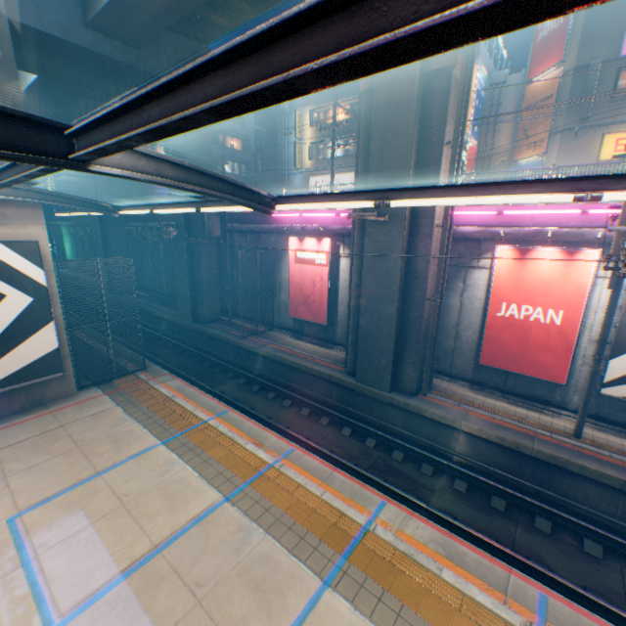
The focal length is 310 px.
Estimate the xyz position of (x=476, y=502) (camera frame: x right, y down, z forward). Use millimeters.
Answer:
(4617, 5334, 8820)

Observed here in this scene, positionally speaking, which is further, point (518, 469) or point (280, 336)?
point (280, 336)

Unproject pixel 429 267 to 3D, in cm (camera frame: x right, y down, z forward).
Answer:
(409, -159, 1096)

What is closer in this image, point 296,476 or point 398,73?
point 296,476

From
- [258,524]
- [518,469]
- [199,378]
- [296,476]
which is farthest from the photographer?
[199,378]

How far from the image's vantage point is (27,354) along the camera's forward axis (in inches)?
379

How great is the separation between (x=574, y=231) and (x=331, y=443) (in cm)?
1050

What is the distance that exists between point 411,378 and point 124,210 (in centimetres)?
1153

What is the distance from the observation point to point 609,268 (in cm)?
717

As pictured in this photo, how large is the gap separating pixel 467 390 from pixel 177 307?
2075 centimetres

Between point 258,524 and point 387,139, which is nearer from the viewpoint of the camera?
point 258,524

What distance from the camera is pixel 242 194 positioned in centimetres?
531

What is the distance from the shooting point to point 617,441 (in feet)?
31.6

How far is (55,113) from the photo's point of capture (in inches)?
890

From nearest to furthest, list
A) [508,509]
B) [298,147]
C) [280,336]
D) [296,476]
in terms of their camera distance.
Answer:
[296,476] < [508,509] < [280,336] < [298,147]

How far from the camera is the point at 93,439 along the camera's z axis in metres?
9.11

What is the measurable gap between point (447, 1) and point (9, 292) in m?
12.2

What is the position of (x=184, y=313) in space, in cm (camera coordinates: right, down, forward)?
(-857, 3, 2084)

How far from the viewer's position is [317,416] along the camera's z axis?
12727 millimetres

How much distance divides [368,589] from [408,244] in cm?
942

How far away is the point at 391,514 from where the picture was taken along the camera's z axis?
274 inches

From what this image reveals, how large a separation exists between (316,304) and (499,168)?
66.7 ft

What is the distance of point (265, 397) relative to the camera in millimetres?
14031
